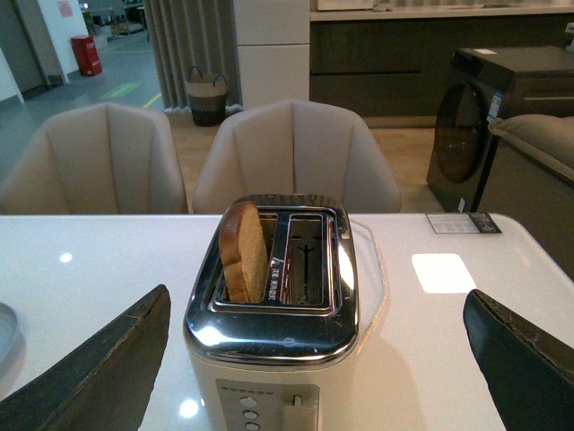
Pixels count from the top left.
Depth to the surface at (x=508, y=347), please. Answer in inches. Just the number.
3.2
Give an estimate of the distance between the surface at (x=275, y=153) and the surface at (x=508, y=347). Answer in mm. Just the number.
867
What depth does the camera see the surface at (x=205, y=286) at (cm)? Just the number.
33.0
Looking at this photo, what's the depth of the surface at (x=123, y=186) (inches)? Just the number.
38.4
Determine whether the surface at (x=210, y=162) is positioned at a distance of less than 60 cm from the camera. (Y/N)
N
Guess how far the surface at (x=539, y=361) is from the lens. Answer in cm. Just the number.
7.3
